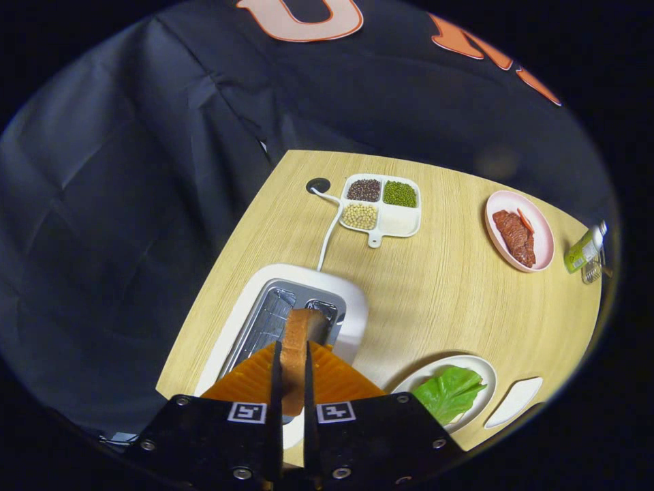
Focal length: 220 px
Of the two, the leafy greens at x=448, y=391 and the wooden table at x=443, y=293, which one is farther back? the wooden table
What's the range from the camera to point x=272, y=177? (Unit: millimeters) 569 mm
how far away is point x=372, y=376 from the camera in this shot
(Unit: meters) 0.282 m
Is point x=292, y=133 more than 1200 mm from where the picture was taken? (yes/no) no
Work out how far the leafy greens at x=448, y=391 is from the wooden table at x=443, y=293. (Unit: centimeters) 18.7 cm
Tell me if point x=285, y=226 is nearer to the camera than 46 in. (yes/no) yes
